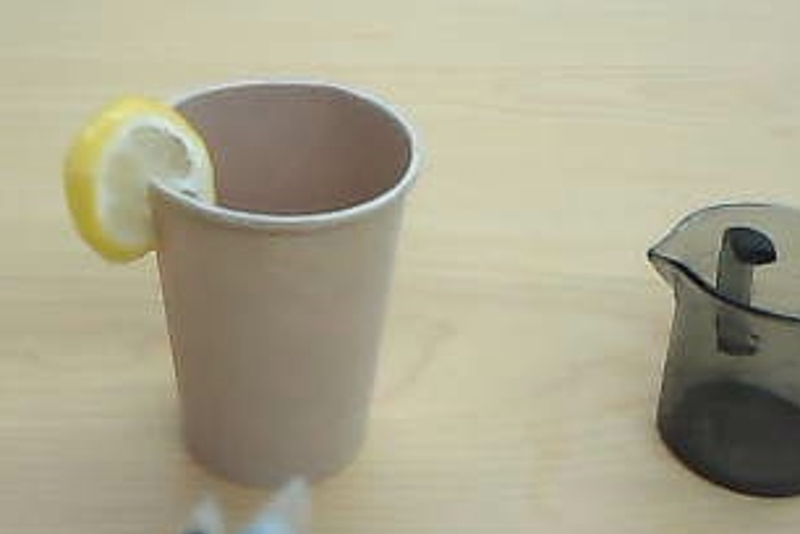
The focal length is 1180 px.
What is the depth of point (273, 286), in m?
0.28
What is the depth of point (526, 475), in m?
0.33
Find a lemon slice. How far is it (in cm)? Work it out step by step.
Pixel: (139, 142)
Opposite edges: (73, 222), (191, 126)
Span in the image = sqrt((191 - 73)^2 + (222 - 126)^2) = 152 px
True span: about 3.9 cm
Distance = focal length * true span / span in the image = 1180 * 3.9 / 152 = 30.3 cm
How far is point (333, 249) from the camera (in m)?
0.28
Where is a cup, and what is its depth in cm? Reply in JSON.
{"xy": [278, 268], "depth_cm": 27.9}
